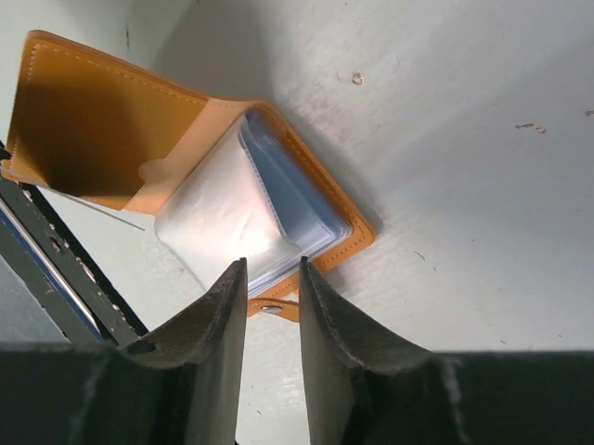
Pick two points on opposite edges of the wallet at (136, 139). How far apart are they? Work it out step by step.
Actual span ≈ 13.9 cm
Edges: (19, 73), (345, 258)
Apparent span = √((345 - 19)² + (258 - 73)²) = 375 px
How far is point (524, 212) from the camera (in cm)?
13.5
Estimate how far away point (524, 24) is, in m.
0.113
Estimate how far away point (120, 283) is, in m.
0.302
